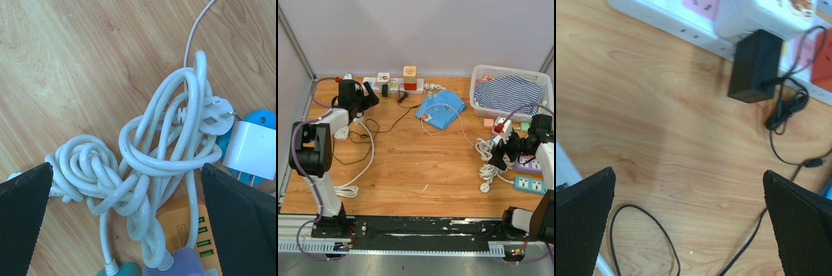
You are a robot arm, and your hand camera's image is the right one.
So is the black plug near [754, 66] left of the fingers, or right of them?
Right, as far as I can tell.
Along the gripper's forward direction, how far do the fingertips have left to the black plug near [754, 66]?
3.2in from the fingertips.
